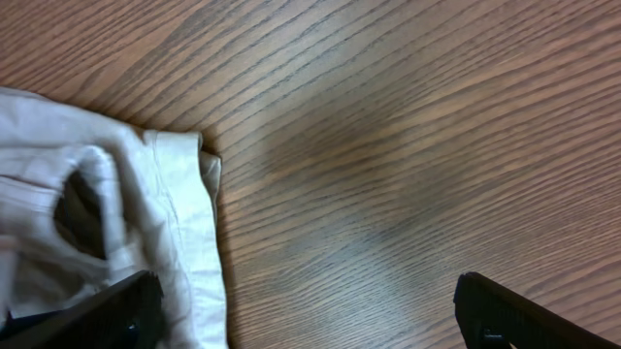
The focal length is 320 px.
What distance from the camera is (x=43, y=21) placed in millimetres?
214

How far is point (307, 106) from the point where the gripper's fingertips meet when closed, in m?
0.15

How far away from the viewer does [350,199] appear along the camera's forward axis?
0.23 m

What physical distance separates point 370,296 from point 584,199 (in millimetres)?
168

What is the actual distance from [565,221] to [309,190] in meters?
0.19

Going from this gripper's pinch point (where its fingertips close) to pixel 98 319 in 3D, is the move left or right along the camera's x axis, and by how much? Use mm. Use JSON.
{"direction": "left", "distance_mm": 45}

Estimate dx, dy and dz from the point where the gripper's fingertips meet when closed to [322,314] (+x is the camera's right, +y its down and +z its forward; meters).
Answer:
(0.012, 0.080, 0.160)

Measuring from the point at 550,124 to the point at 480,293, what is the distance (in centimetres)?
18.5

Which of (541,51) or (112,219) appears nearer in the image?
(541,51)

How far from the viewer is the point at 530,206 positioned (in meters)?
0.22

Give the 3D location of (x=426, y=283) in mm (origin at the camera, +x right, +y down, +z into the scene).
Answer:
(92, 85, 242)

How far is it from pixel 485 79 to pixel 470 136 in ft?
0.12

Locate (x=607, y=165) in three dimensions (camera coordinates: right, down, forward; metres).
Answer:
(0.205, -0.005, 0.213)

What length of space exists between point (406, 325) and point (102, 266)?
239mm

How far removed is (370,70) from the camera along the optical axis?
0.21m

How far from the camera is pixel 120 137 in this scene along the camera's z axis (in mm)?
222

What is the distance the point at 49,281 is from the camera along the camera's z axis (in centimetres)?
22.2

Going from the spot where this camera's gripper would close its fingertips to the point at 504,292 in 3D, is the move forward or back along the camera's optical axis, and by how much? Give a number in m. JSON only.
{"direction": "back", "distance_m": 0.018}

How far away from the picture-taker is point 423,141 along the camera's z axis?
217mm

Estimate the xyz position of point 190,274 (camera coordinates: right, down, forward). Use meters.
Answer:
(-0.094, 0.081, 0.251)

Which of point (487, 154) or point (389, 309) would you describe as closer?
point (487, 154)

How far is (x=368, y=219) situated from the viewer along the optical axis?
23.3cm

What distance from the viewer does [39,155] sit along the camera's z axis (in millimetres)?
221

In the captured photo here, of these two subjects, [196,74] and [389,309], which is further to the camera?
[389,309]

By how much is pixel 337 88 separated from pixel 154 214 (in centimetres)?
16.4
